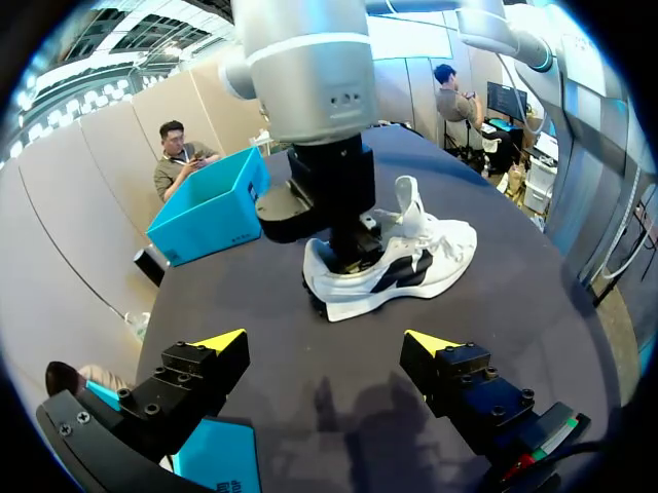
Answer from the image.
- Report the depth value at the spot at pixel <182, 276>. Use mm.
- It's 484 mm away.
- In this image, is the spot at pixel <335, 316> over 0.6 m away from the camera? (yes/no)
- No
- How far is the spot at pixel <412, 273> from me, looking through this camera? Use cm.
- Estimated at 28.0 cm.
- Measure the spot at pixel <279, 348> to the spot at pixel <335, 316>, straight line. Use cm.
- About 10.1 cm apart.
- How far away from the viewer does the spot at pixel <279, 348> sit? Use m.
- I'd say 0.303 m.
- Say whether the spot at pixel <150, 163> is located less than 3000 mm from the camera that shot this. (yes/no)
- Yes
